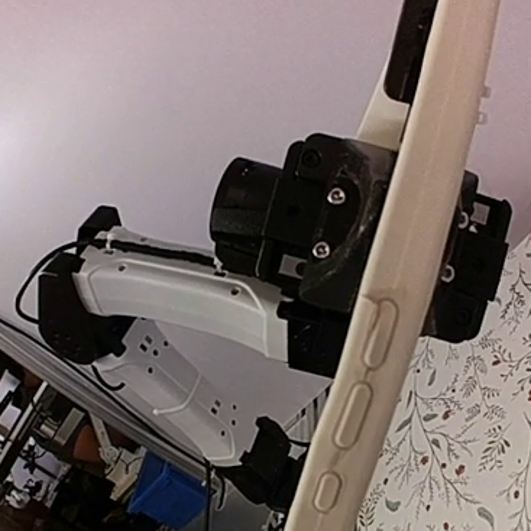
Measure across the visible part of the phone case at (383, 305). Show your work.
Physical size ≈ 1.2 cm
Edges: (357, 298), (424, 317)
Apparent size = sqrt((424 - 357)^2 + (317 - 298)^2) = 70 px
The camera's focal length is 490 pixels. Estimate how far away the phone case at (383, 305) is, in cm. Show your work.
Depth = focal length * physical size / apparent size = 490 * 1.2 / 70 = 8.4 cm
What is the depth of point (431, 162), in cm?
7.8
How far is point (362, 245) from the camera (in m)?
0.167
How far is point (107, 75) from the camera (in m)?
0.561
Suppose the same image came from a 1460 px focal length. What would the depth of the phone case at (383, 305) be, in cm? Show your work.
Depth = focal length * physical size / apparent size = 1460 * 1.2 / 70 = 25.0 cm
